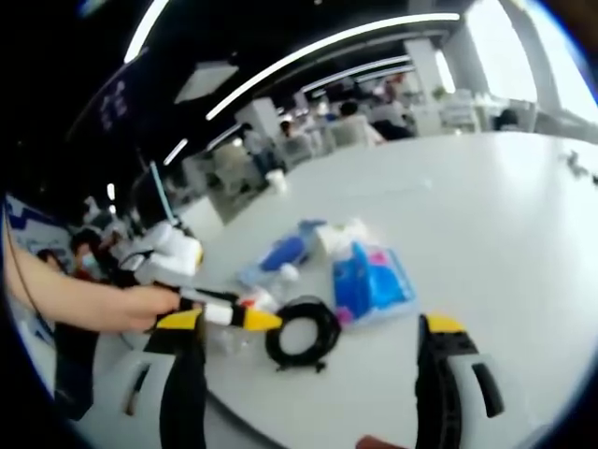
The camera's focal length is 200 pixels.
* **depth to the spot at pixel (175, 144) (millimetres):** 3578
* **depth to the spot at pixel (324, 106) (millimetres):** 3246
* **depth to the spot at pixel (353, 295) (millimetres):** 265
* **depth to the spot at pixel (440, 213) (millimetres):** 341
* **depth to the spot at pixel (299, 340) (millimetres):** 246
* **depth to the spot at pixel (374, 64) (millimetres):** 3115
